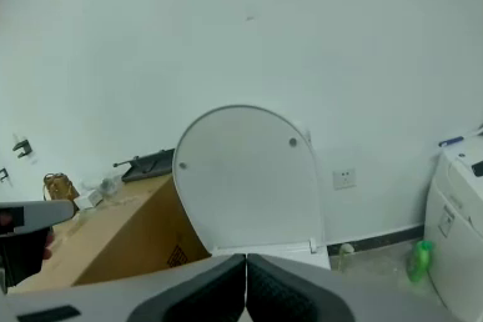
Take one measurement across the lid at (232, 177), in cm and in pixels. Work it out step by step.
True size ~ 35.3 cm
Edge pixels: (175, 182), (315, 171)
Size in pixels = sqrt((315 - 175)**2 + (182 - 171)**2) = 140 px
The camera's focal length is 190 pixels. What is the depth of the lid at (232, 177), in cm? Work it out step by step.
Depth = focal length * true size / size in pixels = 190 * 35.3 / 140 = 47.9 cm
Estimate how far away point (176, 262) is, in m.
0.55
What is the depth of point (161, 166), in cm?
69.8
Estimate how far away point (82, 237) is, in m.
0.41
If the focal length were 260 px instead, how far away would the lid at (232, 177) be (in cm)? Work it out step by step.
Depth = focal length * true size / size in pixels = 260 * 35.3 / 140 = 65.6 cm
